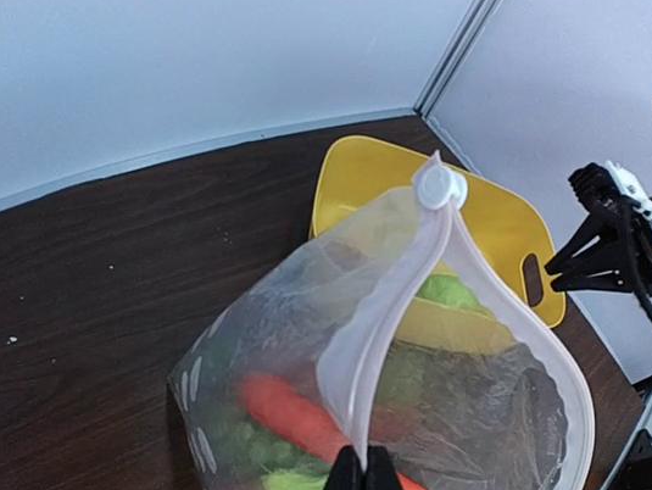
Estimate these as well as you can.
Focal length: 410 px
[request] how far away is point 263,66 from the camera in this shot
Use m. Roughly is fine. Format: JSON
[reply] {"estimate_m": 0.53}
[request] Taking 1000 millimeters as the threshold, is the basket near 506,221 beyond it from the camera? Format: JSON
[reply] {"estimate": false}
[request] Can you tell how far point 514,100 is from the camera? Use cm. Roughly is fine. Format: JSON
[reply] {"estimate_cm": 64}
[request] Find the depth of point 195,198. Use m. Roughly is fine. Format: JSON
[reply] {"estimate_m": 0.50}
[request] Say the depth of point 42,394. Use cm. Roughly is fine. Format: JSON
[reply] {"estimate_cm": 32}
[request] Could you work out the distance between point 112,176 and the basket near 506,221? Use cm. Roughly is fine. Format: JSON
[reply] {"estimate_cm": 54}
